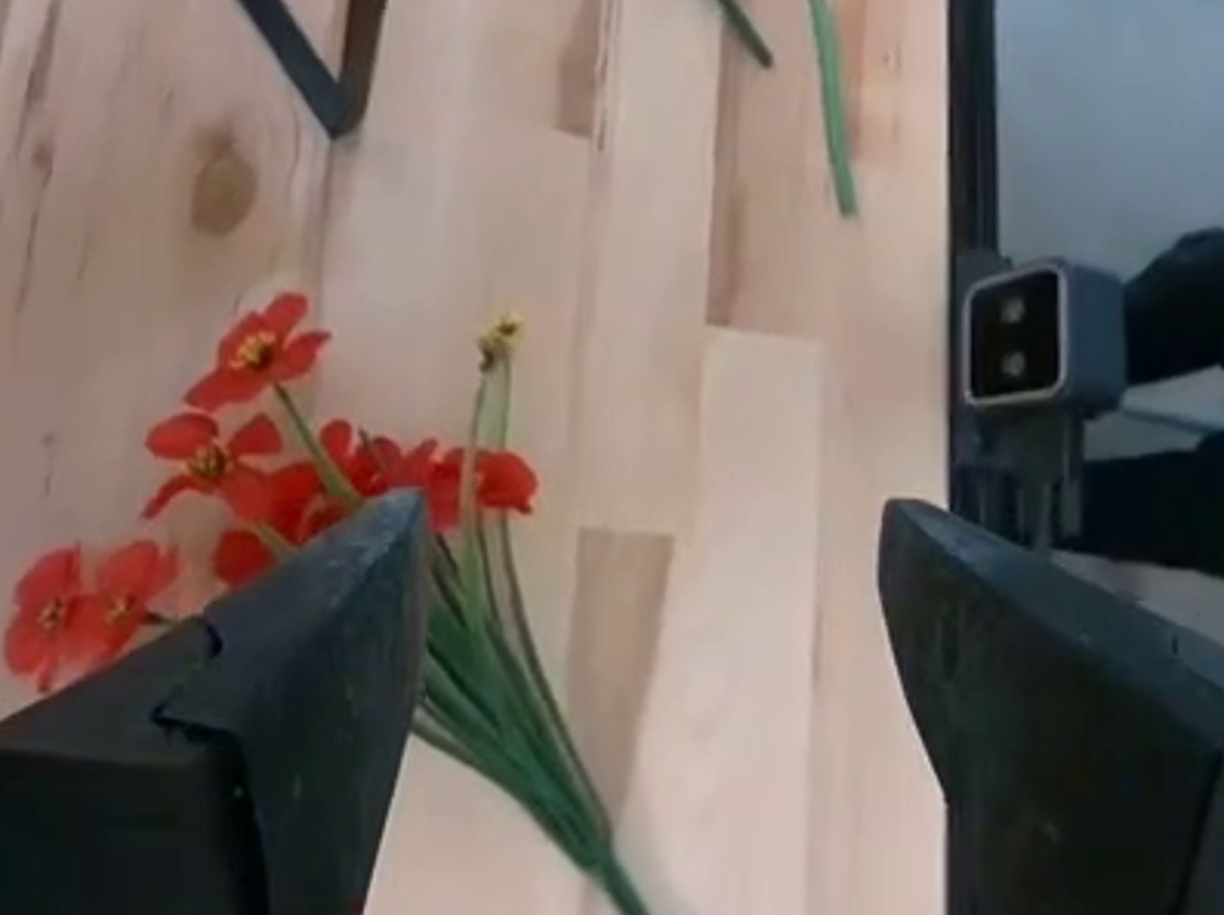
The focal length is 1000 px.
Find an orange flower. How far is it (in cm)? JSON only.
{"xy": [269, 352], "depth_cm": 23.8}
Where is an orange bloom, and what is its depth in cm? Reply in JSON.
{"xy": [137, 571], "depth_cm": 23.9}
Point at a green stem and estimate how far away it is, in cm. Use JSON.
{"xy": [830, 100], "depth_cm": 36.2}
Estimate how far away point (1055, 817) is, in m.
0.077
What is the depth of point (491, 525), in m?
0.298
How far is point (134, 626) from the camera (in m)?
0.236
